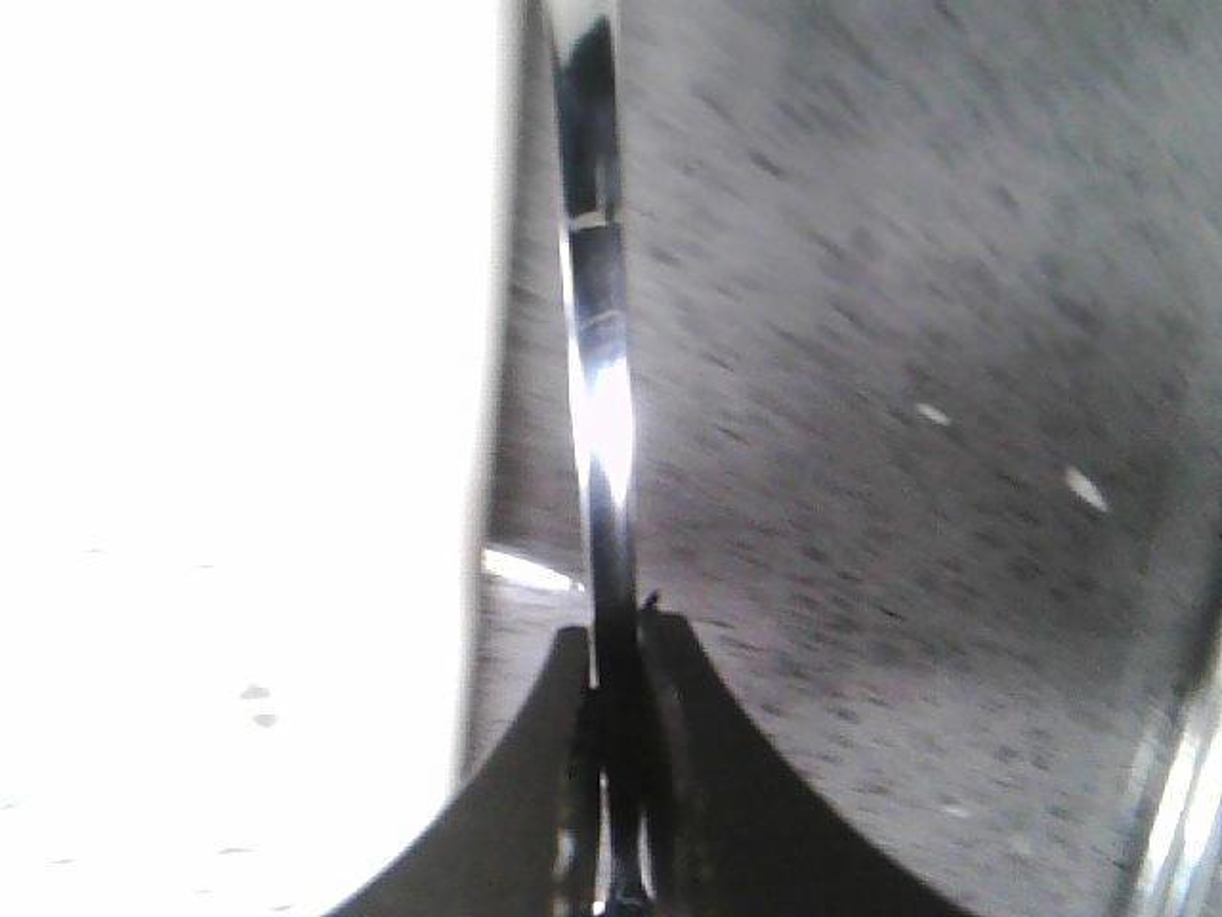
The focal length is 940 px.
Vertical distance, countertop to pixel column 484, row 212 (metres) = 0.00
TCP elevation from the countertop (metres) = 0.07
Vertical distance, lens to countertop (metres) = 0.18
